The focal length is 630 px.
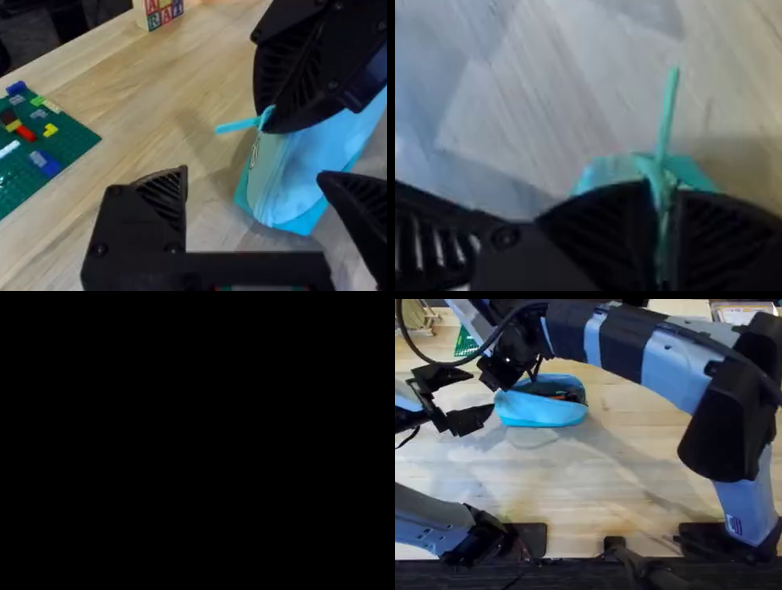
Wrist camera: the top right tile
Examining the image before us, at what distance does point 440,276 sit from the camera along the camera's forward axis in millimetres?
199

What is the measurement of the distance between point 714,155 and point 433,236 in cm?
14.8

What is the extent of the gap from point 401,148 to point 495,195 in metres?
0.06

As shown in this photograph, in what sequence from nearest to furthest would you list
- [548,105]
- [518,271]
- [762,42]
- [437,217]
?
[518,271], [437,217], [762,42], [548,105]

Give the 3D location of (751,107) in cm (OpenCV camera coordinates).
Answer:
(7.9, -1.8, 29.6)

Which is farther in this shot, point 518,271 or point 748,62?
point 748,62

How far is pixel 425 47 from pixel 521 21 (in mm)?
52

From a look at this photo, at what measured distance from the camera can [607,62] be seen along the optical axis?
0.31 meters

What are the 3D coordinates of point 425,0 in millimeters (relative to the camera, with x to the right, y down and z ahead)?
(-84, -75, 336)

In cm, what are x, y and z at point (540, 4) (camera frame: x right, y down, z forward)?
(-2.4, -7.1, 32.2)

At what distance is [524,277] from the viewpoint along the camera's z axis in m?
0.13

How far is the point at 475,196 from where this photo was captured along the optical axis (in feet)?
1.06

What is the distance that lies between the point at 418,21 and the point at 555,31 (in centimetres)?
7.3

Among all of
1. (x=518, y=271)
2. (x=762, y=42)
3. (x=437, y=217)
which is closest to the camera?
(x=518, y=271)

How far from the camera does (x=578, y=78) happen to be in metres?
0.32

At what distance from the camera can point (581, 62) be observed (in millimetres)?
316

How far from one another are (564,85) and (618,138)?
0.125ft

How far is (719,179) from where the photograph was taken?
0.30m

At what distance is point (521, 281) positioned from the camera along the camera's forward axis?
13.2 centimetres

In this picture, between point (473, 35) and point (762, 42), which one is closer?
point (762, 42)

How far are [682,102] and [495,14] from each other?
106mm

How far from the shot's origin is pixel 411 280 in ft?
0.65
